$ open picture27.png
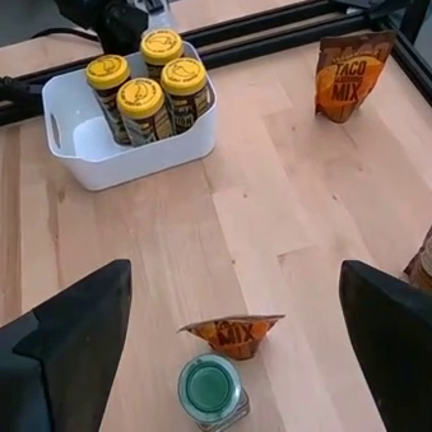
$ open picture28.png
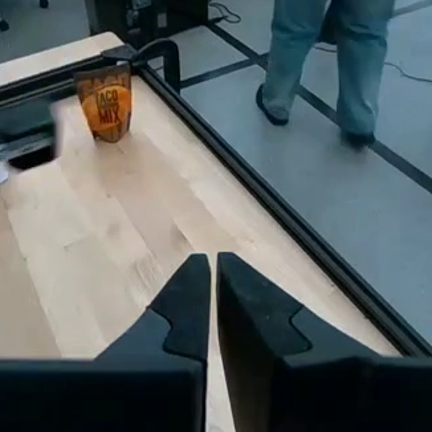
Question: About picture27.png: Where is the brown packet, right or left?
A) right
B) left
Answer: A

